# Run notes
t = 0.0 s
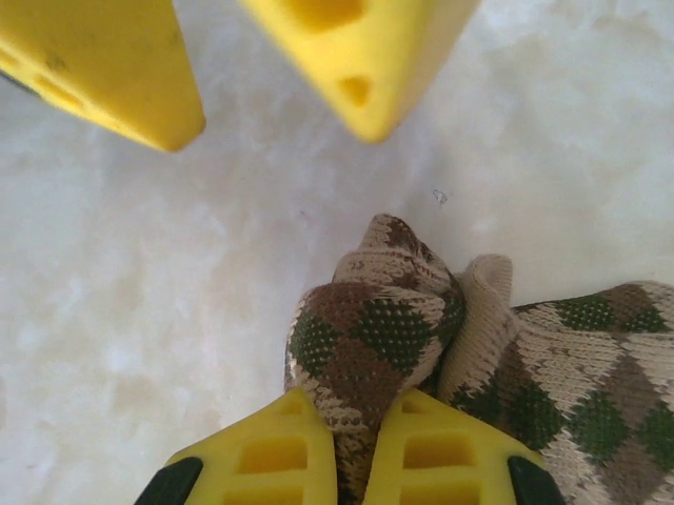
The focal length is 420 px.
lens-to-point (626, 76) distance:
14.1 cm
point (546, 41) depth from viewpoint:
15.2 cm
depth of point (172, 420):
12.3 cm
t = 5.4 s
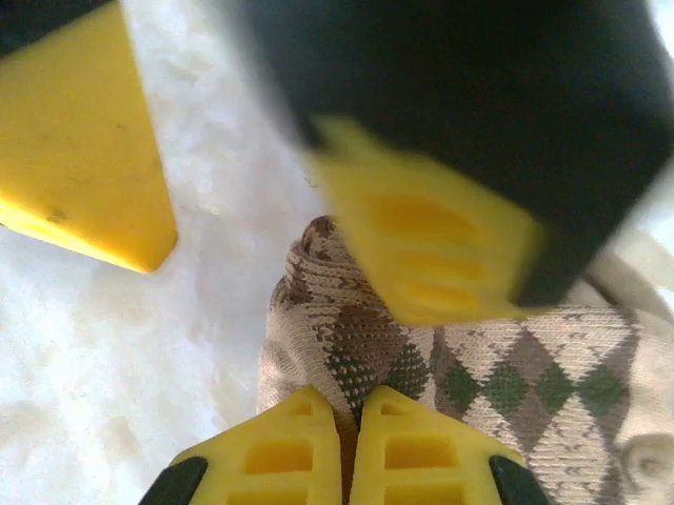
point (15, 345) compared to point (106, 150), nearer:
point (106, 150)
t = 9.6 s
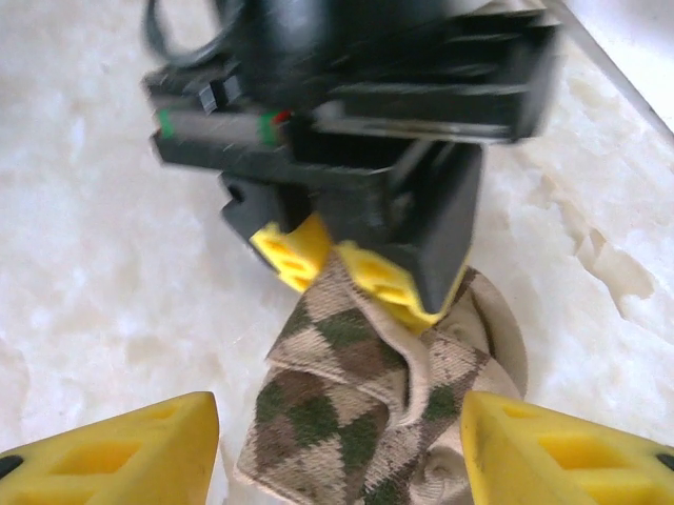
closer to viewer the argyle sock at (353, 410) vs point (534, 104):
point (534, 104)
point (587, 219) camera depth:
20.8 cm
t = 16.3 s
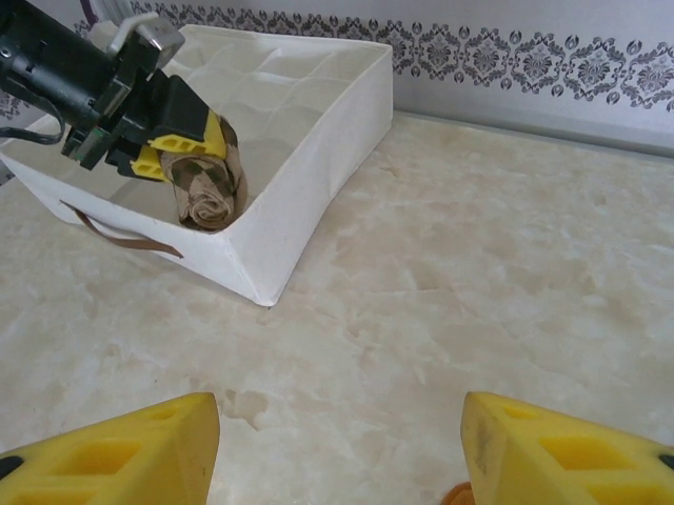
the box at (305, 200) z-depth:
40.0 cm
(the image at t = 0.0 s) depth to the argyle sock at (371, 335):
7.9 cm
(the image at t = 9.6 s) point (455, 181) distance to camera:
10.6 cm
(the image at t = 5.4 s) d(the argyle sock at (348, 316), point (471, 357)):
5.1 cm
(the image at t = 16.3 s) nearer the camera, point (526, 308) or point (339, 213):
point (526, 308)
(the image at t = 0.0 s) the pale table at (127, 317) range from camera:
13.7 cm
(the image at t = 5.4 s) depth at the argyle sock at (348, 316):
10.2 cm
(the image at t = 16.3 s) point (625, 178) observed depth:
44.4 cm
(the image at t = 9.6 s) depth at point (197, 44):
24.2 cm
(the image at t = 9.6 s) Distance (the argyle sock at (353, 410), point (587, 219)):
16.2 cm
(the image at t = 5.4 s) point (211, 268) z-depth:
13.7 cm
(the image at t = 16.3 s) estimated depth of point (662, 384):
30.6 cm
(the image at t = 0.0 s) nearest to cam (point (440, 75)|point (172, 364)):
point (172, 364)
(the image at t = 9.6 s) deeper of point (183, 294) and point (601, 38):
point (601, 38)
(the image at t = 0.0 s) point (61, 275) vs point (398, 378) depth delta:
6.9 cm
